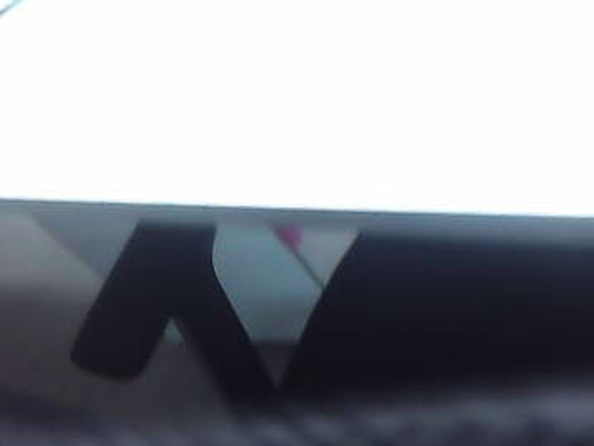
Would you say the spot at <249, 181> sits under 8 inches away from the camera?
No
Is the spot at <476, 135> less than 30 inches away from where the picture was taken?
Yes
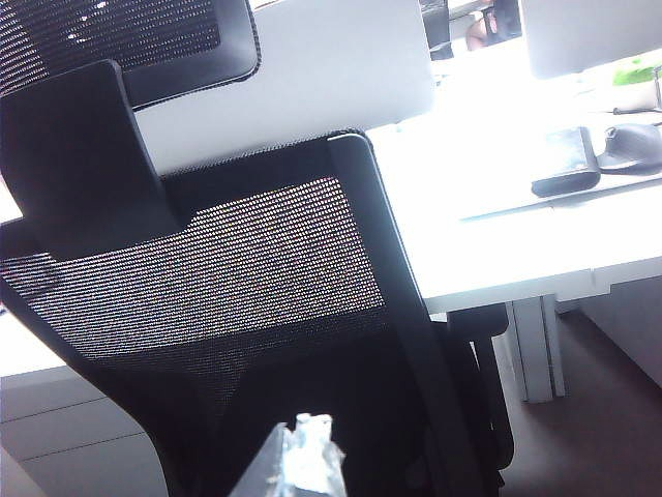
Would you say the spot at <567, 412> sits under 30 inches away from the camera?
No
Is the spot at <364, 367> less than 40 inches away from where the picture was taken?
Yes
